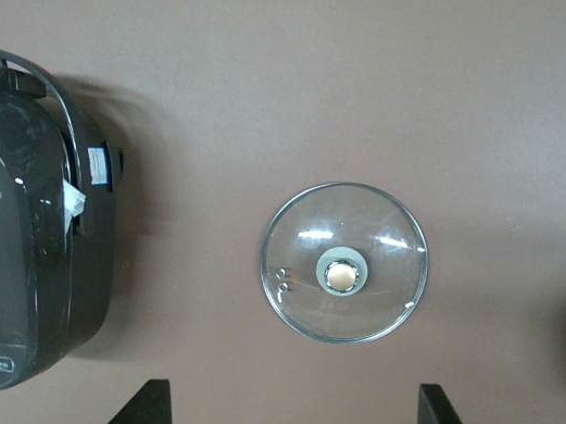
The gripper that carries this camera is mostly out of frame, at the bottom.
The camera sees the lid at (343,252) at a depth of 57.8 cm.
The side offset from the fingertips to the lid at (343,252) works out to 4.0 cm to the right.
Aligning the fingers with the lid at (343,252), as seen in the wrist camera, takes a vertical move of 1.8 cm up.
